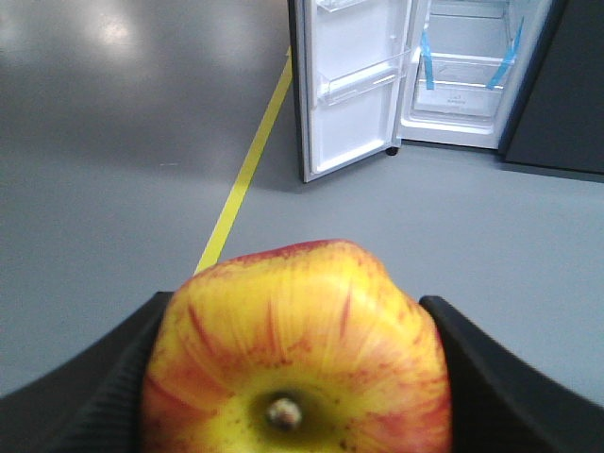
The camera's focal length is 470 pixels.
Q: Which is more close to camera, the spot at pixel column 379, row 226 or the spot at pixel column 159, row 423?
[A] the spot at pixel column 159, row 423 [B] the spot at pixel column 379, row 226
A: A
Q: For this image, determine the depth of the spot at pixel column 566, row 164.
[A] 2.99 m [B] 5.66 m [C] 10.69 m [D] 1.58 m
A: D
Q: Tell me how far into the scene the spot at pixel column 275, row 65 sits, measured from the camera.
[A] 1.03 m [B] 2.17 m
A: B
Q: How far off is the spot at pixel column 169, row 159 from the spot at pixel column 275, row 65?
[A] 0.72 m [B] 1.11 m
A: A
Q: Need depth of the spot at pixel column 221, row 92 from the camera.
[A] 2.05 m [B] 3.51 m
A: A
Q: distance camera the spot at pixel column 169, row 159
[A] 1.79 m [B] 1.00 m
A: A
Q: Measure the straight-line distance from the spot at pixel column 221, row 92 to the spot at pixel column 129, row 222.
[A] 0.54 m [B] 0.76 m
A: B
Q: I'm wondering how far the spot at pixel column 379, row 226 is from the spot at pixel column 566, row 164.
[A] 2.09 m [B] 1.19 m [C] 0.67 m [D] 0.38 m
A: C
